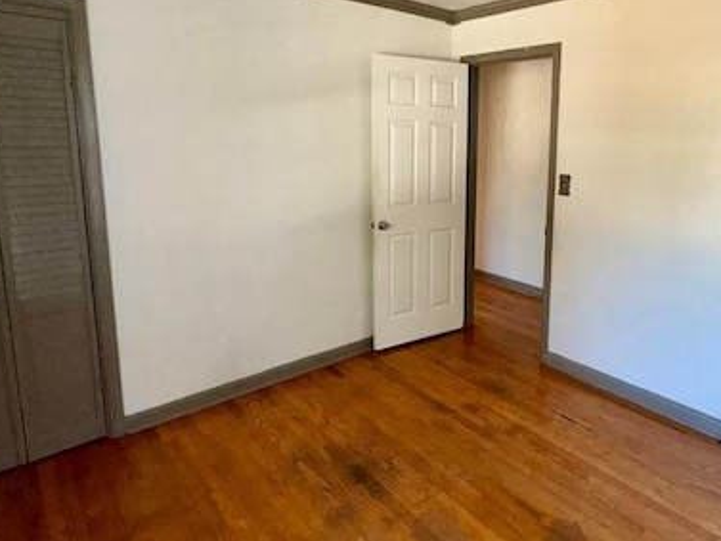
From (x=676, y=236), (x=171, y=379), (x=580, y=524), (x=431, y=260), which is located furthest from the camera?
(x=431, y=260)

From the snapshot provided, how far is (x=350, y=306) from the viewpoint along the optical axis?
135 inches

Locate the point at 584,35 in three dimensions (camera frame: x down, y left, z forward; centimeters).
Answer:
(-137, -130, 253)

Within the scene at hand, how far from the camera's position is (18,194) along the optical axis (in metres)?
2.39

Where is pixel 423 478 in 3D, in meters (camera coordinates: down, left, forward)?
(0.90, -0.31, 2.30)

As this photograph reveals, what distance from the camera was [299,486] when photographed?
2.34 metres

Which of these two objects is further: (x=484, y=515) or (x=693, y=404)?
(x=693, y=404)

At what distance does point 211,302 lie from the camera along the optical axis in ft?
9.59

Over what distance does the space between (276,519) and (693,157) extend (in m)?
2.48

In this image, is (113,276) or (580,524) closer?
(580,524)

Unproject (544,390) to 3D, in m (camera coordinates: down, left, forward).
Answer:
(0.71, -1.11, 2.90)

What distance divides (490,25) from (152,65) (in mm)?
2089

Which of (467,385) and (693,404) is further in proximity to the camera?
(467,385)

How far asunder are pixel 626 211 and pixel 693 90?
0.72 metres

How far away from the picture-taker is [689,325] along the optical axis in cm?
236

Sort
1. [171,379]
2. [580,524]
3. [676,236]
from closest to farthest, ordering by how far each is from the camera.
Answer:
[580,524] < [676,236] < [171,379]

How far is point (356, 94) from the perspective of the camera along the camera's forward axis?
3.10 metres

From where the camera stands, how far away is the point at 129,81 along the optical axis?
247cm

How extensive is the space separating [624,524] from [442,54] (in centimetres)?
302

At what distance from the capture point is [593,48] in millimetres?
2502

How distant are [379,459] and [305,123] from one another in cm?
187

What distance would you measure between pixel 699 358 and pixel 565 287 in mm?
852

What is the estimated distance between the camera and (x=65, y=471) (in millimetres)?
2625
